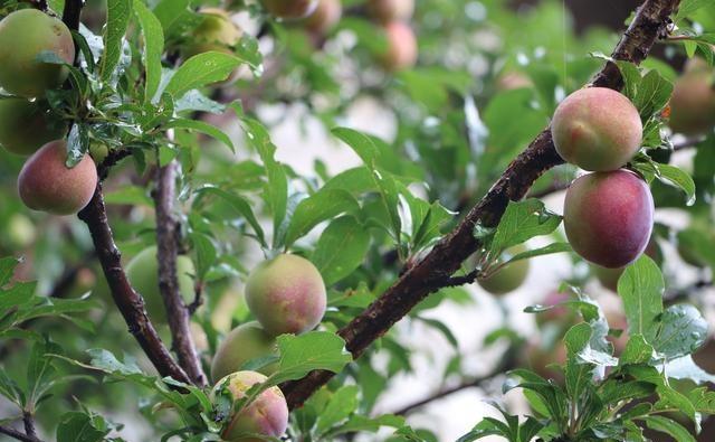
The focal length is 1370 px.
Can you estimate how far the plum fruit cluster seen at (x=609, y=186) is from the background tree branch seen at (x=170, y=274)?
~27 cm
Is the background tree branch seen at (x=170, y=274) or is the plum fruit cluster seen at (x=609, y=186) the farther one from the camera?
the background tree branch
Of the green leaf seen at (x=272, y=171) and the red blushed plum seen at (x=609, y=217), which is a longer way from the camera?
the green leaf
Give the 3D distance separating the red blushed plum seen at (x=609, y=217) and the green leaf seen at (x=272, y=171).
~20 cm
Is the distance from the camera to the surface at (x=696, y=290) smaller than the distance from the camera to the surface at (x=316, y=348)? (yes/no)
no
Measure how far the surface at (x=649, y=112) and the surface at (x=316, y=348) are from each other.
~19 cm
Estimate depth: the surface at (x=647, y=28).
~64 cm
